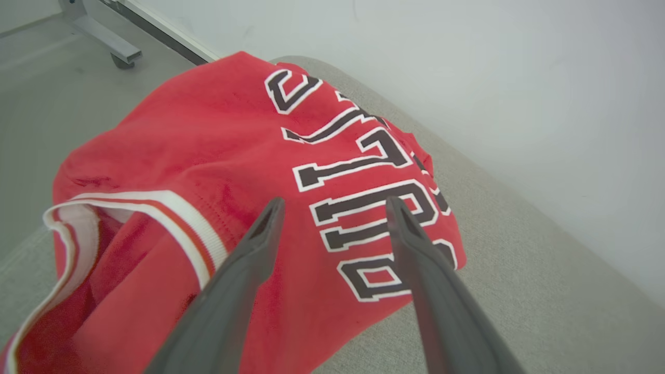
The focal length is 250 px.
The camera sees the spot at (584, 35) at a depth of 33.4 centimeters.
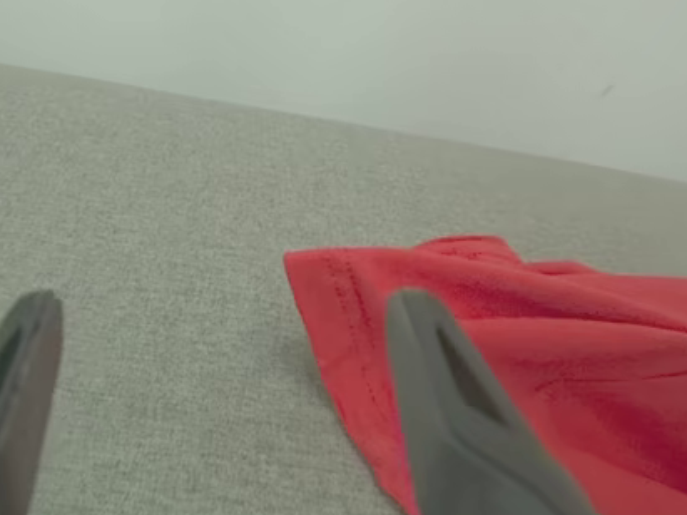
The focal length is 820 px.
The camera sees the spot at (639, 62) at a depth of 63.1 centimeters.
